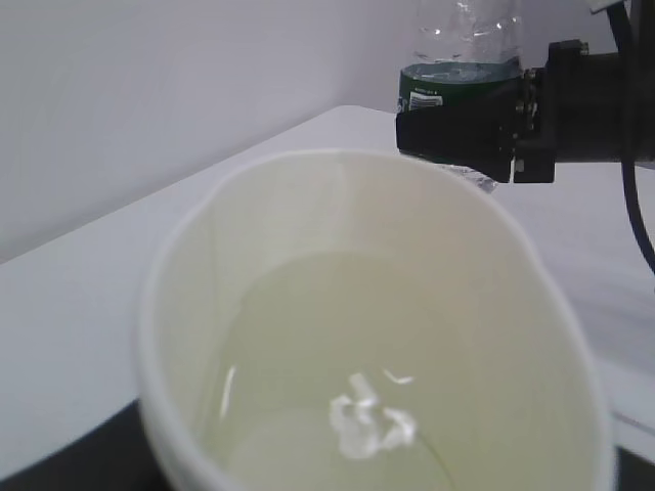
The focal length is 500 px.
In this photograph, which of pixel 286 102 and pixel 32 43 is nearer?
pixel 32 43

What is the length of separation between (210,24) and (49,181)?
213mm

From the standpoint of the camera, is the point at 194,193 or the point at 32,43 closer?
the point at 32,43

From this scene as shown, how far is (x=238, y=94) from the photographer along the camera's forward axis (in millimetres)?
567

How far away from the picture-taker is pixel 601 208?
1.672 feet

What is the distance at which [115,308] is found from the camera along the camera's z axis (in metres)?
0.371

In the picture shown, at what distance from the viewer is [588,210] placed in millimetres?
507

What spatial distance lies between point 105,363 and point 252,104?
0.360m

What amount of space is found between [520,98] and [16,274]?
1.261 ft

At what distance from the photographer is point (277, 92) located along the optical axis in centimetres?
63.2

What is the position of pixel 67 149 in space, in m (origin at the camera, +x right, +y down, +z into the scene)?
(-0.213, -0.065, 0.415)

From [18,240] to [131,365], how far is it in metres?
0.172

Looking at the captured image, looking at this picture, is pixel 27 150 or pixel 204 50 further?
pixel 204 50

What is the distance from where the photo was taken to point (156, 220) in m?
0.477

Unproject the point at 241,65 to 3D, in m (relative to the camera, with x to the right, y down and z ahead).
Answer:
(-0.095, -0.178, 0.553)

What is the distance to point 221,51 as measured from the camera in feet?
1.703

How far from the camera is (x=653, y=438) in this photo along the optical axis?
28.4 cm

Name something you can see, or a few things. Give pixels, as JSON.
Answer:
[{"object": "cup", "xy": [379, 339]}]
